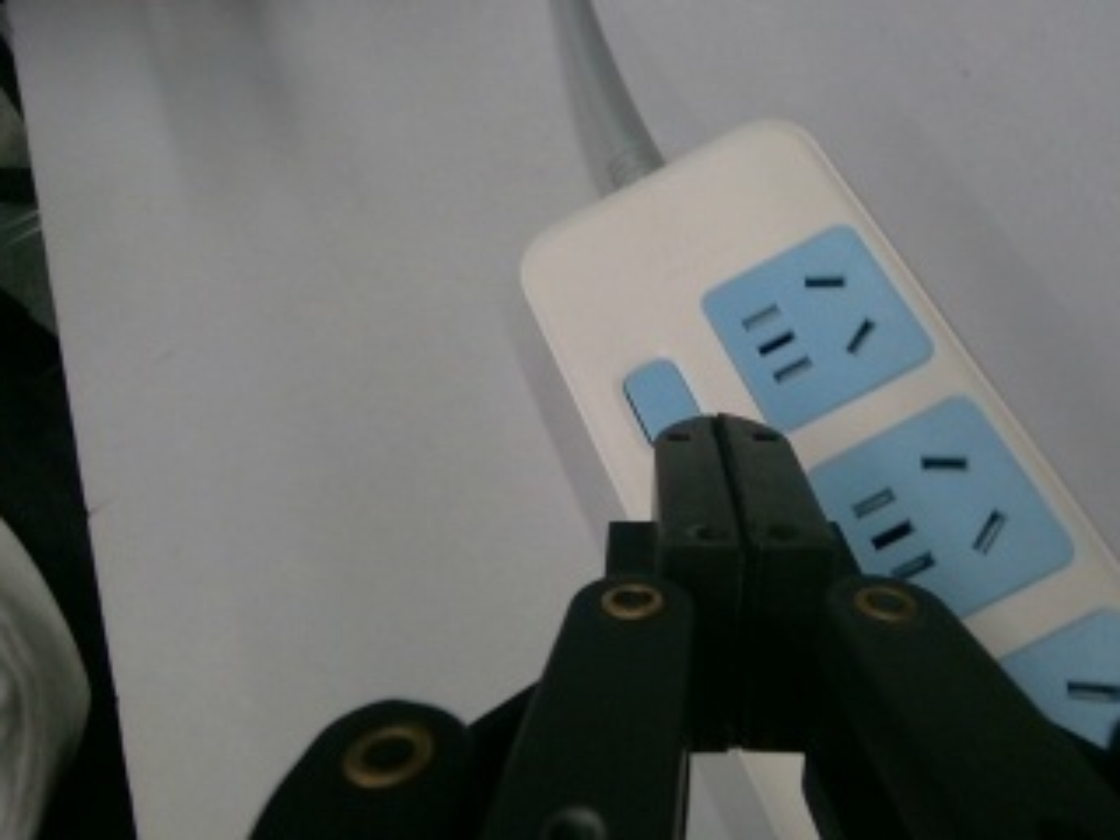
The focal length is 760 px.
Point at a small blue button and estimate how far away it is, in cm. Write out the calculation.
Pixel: (656, 397)
Edge pixels: (631, 411), (685, 379)
Size in the image = sqrt((685 - 631)^2 + (411 - 379)^2) = 63 px
Physical size ≈ 1.2 cm
Depth = focal length * physical size / size in the image = 760 * 1.2 / 63 = 14.5 cm
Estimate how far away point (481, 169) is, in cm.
21.5
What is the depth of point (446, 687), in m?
0.17
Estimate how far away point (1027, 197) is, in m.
0.18
